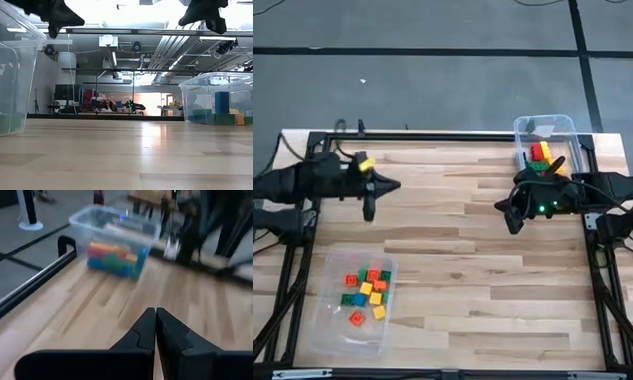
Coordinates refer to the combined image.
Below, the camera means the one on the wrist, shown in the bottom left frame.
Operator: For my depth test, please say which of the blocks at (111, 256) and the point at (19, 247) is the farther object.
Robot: The point at (19, 247)
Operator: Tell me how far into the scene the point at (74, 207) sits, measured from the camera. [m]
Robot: 3.449 metres
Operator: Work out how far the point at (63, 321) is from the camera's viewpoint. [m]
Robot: 0.407 metres
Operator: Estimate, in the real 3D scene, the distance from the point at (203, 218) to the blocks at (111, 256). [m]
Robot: 0.291 metres
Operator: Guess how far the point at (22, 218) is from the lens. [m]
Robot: 2.562 metres
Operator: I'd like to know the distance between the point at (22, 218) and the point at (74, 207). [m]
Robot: 1.151 metres
